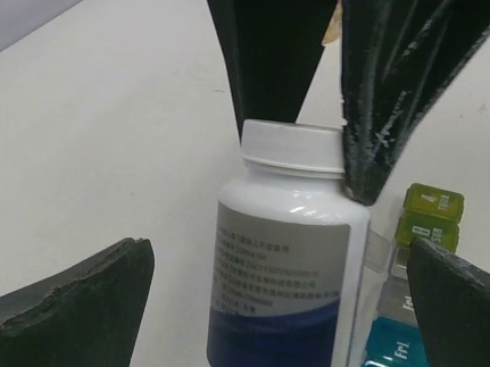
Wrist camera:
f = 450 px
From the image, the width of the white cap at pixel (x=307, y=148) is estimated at 1.3 centimetres.
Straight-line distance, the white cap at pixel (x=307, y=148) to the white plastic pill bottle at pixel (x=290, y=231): 2.4 centimetres.
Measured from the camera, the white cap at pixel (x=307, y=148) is 12.8 centimetres away.
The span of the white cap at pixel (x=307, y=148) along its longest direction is 3.1 centimetres.
